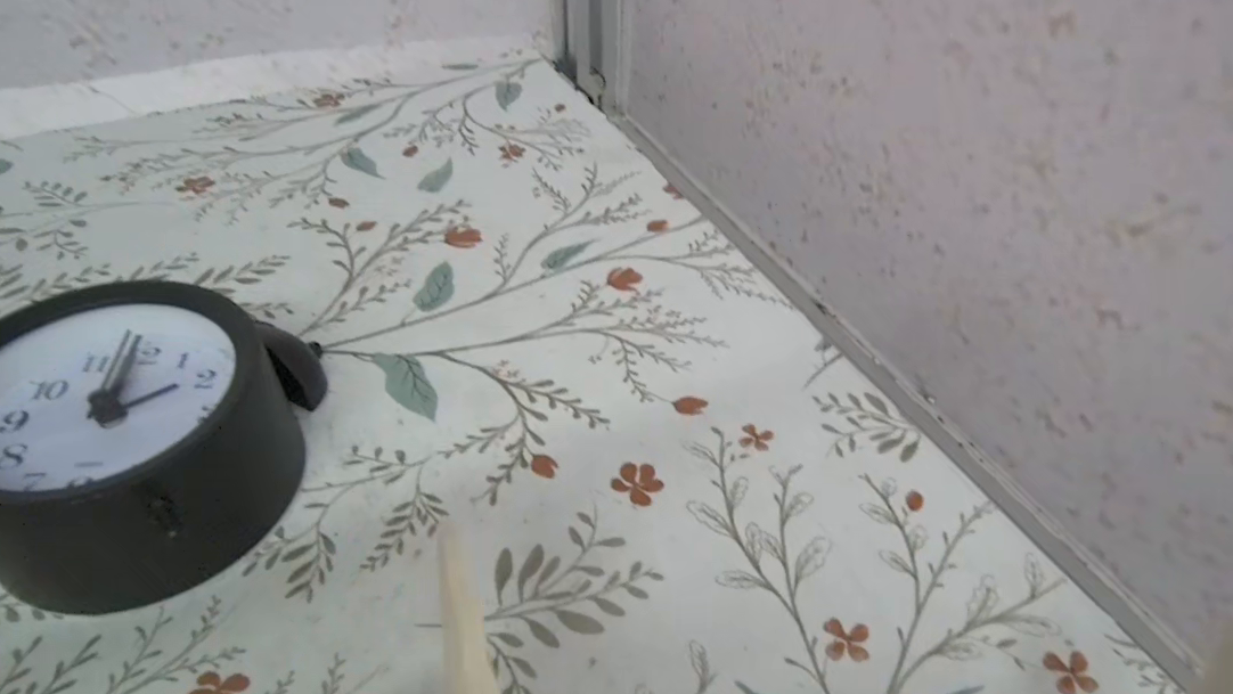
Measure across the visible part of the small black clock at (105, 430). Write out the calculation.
Real span ≈ 9.3 cm
Endpoints: (55, 610), (147, 282)
Span in pixels = √((147 − 55)² + (610 − 282)²) = 341 px
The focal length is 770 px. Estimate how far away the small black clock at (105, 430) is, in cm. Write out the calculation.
Depth = focal length × real span ÷ span in pixels = 770 × 9.3 ÷ 341 = 21.0 cm
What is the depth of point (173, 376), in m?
0.22
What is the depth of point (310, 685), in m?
0.20
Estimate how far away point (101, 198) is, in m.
0.33
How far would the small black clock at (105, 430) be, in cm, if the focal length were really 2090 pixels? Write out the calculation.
Depth = focal length × real span ÷ span in pixels = 2090 × 9.3 ÷ 341 = 57.0 cm
